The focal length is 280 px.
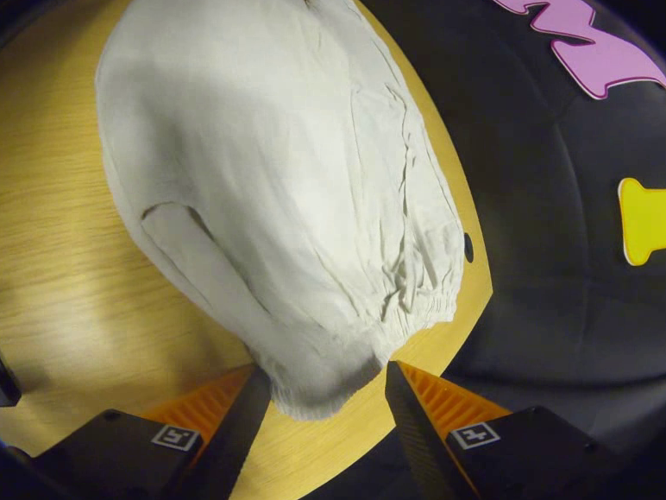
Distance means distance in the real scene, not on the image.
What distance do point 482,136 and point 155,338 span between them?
60.7cm

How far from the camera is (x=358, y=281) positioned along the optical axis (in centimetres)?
18.1

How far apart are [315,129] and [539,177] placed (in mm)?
452

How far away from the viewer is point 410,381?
116 mm

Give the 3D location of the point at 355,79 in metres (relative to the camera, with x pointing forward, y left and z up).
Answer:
(0.256, -0.028, 0.216)

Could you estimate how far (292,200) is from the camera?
0.504ft

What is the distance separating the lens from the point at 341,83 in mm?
223

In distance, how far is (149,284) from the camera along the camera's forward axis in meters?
0.103

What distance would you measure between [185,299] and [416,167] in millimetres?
290

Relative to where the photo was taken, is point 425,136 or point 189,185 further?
point 425,136

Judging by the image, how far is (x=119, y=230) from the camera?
0.096 m

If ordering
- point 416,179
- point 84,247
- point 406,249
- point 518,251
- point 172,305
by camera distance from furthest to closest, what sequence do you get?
point 518,251 > point 416,179 > point 406,249 > point 172,305 > point 84,247

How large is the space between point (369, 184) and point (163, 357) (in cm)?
19.8

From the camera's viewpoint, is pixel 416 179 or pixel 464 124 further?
pixel 464 124

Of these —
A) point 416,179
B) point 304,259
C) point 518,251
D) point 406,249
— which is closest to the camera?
point 304,259

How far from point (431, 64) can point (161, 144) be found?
635 millimetres

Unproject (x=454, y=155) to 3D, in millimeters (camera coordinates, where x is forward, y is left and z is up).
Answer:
(501, -252, 220)

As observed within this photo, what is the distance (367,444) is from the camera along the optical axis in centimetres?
17.6

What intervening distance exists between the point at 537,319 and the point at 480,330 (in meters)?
0.137

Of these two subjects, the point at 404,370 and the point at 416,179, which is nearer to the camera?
the point at 404,370

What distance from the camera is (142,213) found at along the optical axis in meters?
0.102

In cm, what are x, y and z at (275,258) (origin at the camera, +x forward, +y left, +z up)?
(14.0, 2.9, -0.5)

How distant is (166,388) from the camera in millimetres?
96
